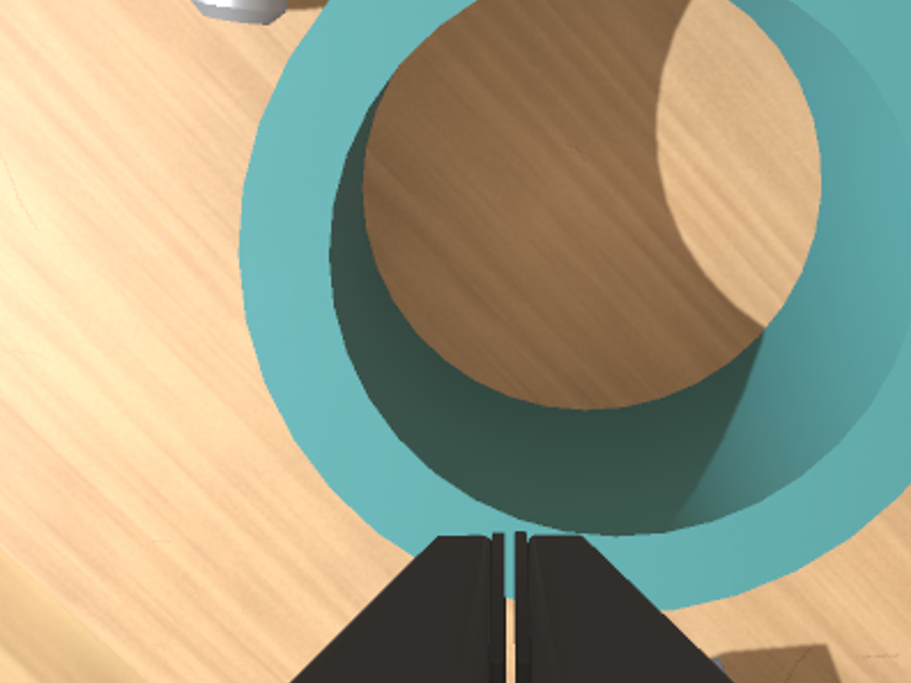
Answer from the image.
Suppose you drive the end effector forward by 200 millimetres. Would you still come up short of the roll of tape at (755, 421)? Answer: No.
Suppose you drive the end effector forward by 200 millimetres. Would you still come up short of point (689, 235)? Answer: No.
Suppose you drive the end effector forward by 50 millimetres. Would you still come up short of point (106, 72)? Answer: Yes.
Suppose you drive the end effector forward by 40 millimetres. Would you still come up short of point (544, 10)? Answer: Yes.
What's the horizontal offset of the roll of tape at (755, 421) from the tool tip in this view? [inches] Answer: Right by 1.5 inches.
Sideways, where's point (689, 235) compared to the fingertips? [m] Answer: Right by 0.030 metres.
